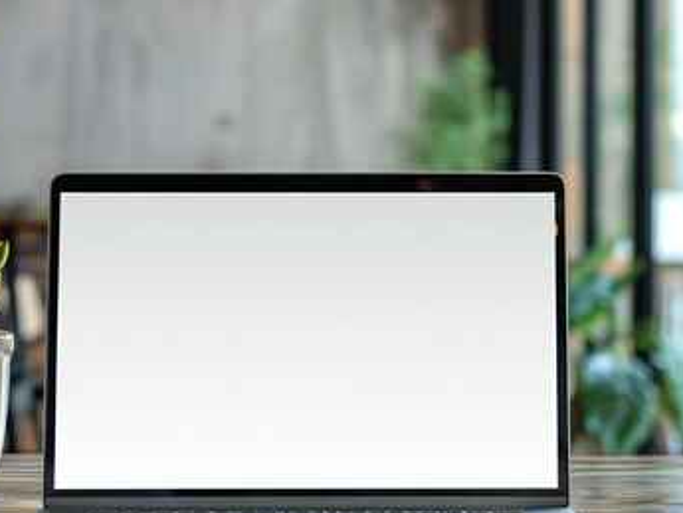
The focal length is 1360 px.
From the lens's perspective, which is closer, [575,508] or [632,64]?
[575,508]

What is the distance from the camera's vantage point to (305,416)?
3.66 feet

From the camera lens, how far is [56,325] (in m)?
1.12

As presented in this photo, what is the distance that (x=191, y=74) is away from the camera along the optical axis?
7.08 metres

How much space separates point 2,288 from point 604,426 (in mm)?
1512

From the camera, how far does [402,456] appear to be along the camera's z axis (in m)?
1.10

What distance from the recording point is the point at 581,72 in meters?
5.28

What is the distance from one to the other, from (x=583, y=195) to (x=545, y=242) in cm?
431

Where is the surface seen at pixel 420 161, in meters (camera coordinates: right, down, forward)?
(0.39, -0.47, 6.67)

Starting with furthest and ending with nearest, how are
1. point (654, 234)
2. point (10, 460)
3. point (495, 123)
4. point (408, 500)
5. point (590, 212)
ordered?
point (495, 123), point (590, 212), point (654, 234), point (10, 460), point (408, 500)

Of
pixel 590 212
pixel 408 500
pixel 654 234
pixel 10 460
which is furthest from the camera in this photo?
pixel 590 212

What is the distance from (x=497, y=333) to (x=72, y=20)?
20.5 ft

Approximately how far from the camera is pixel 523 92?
20.2ft

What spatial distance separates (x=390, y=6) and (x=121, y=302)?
20.3 ft

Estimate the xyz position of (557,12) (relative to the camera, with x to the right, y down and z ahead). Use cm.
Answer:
(90, -101, 565)

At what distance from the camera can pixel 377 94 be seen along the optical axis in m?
7.15

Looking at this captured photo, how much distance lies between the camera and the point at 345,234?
1140 millimetres

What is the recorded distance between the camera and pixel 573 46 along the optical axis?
5.48 meters

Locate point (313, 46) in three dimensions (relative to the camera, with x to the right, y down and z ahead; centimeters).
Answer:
(-15, -110, 712)

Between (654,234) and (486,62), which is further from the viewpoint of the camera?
(486,62)

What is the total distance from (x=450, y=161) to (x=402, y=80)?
108 cm

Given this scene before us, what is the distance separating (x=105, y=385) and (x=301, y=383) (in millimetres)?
161

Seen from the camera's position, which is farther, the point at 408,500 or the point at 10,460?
the point at 10,460
